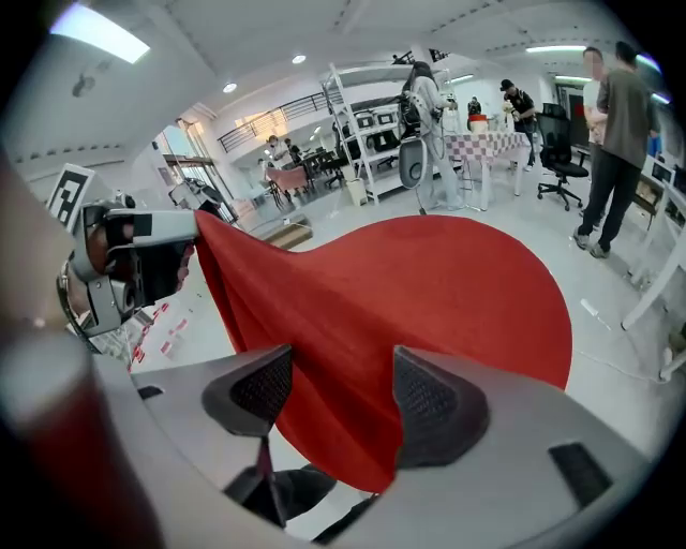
Input: How far away does the spot at [271, 240] sit from the point where this was shot?
Output: 2.23 meters
Input: Does the spot at [285, 162] lie farther from the camera than the spot at [385, 181]? (Y/N)
Output: Y
Input: Is it the case that the spot at [306, 181] lies farther from the camera than the spot at [281, 232]? (Y/N)
Output: Y
Input: How far away does the spot at [338, 205] sit from the point where this was shot?
Output: 2.59 meters
